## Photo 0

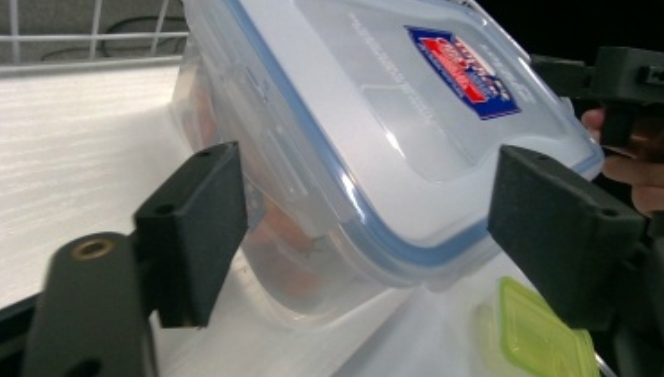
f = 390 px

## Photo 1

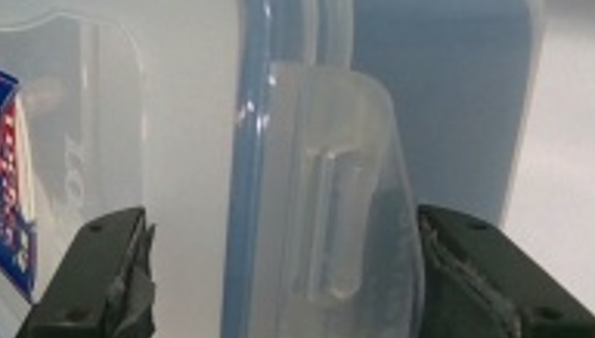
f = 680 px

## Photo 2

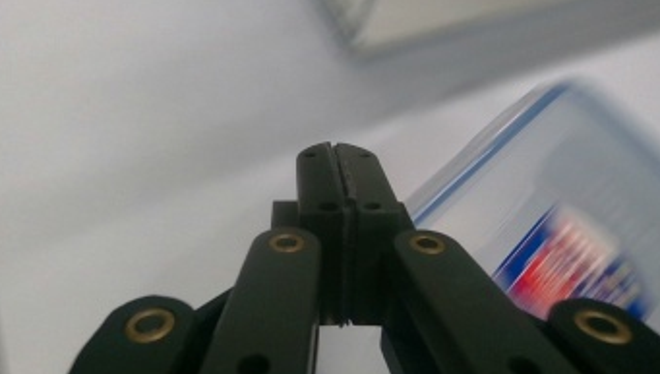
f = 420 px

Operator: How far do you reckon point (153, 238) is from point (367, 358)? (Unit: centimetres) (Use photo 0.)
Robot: 35.0
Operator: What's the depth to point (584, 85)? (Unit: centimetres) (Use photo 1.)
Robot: 21.7
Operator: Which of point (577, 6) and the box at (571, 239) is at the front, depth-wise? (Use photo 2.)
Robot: box at (571, 239)
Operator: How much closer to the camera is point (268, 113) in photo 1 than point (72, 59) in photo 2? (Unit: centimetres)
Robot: 14.1
